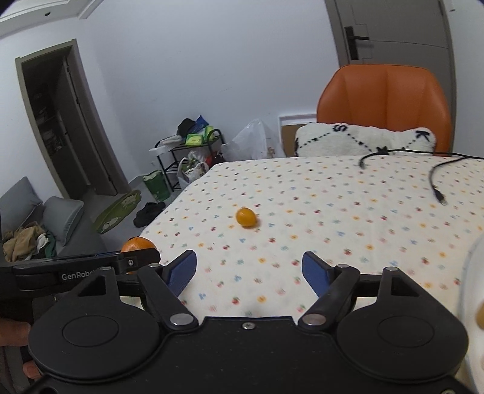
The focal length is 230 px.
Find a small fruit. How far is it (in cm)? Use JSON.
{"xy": [246, 218], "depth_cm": 28.7}
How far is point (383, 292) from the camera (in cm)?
6.4
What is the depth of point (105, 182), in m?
2.496
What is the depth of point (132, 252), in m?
0.170
